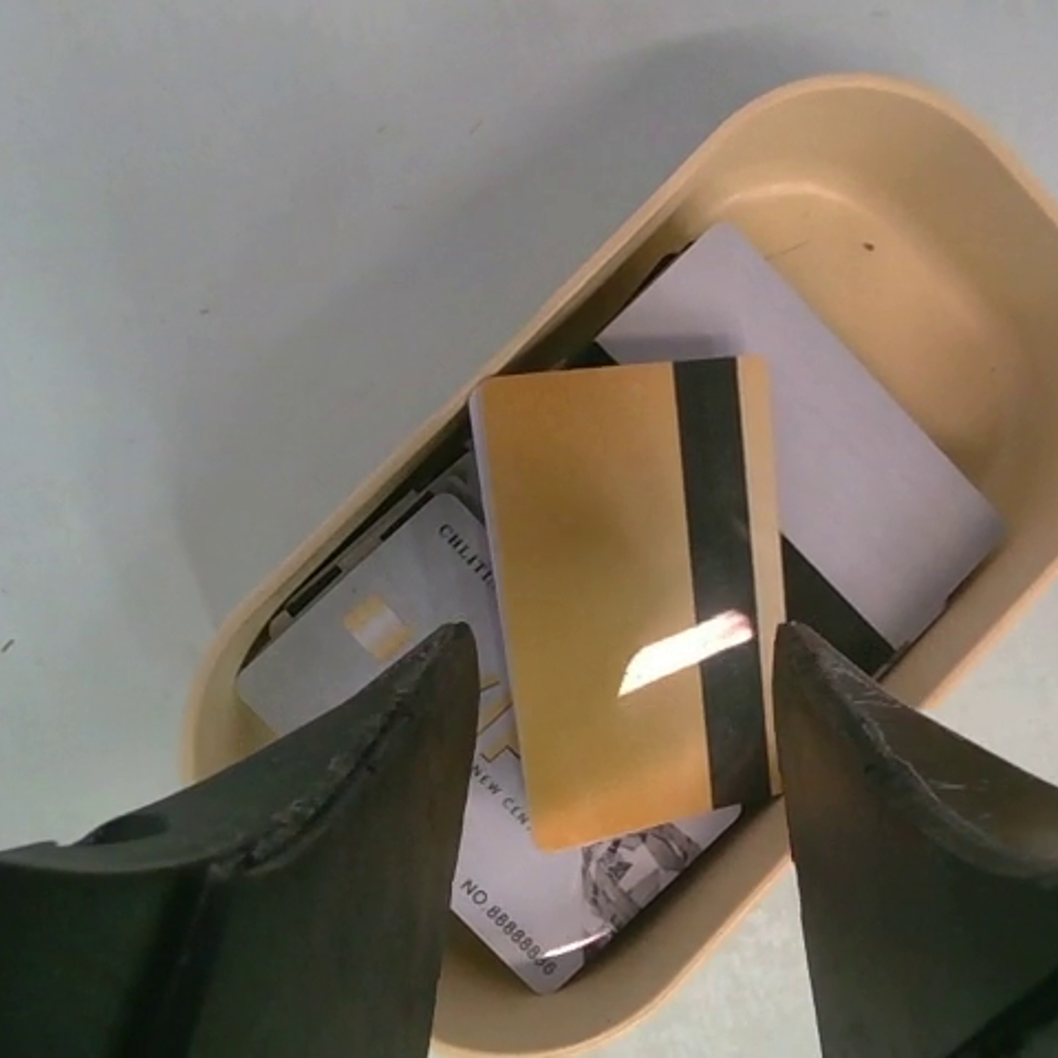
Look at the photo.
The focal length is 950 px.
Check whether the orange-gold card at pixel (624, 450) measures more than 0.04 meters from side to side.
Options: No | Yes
Yes
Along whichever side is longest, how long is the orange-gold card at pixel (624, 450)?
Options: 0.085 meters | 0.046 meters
0.085 meters
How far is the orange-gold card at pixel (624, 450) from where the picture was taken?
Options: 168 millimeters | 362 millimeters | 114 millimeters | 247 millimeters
168 millimeters
